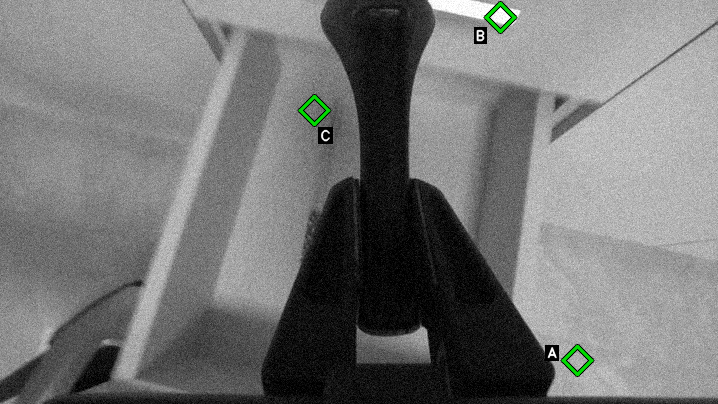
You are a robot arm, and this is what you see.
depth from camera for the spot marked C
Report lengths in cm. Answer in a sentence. It's about 54.0cm away.
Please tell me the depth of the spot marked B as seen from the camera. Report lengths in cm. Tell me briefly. Maybe 27.6cm.
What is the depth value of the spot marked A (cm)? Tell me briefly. Maybe 83.6cm.
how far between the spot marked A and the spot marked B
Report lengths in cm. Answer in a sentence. My estimate is 85.8cm.
